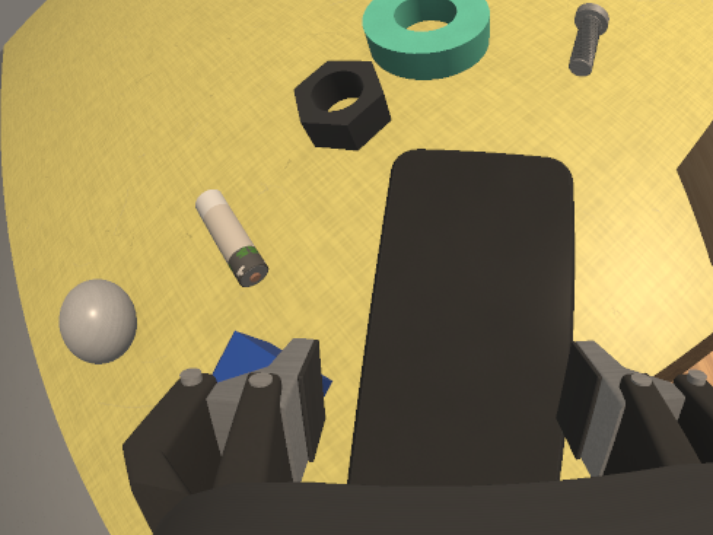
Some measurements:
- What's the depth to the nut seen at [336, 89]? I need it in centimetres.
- 19.7 cm
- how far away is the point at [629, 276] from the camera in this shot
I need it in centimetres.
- 14.5 cm
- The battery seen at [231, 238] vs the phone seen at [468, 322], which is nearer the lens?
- the phone
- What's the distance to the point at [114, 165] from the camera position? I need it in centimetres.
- 23.9 cm
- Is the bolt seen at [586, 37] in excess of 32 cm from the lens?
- no
